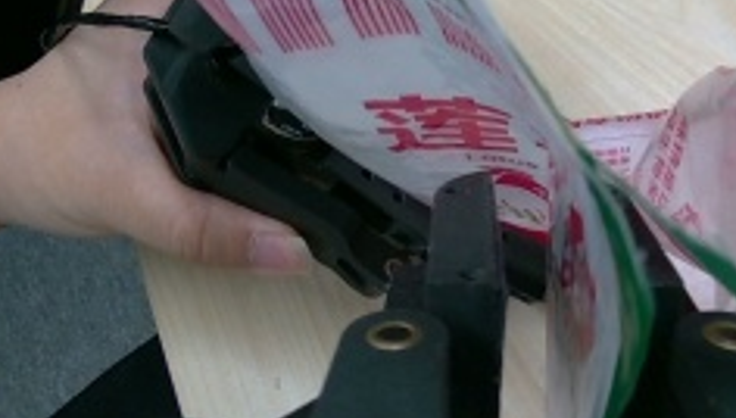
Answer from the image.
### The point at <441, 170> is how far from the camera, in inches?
5 in or so.

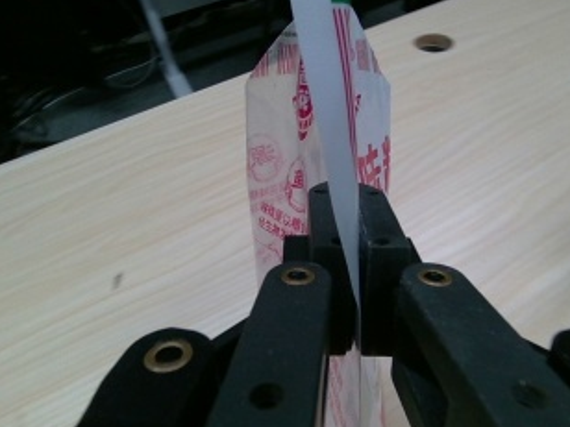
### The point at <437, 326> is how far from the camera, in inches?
2 in or so.

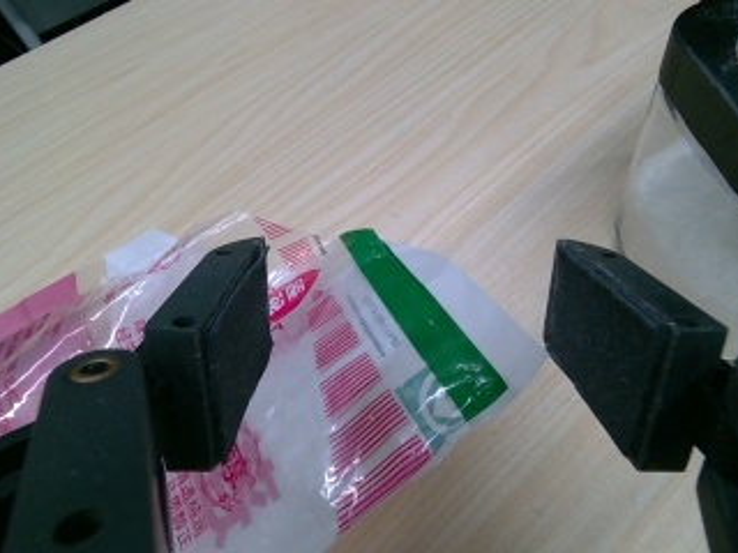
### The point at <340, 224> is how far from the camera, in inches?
9 in or so.

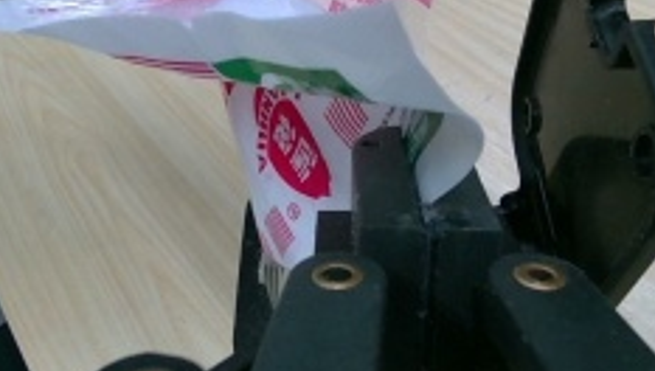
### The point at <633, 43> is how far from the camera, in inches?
4 in or so.

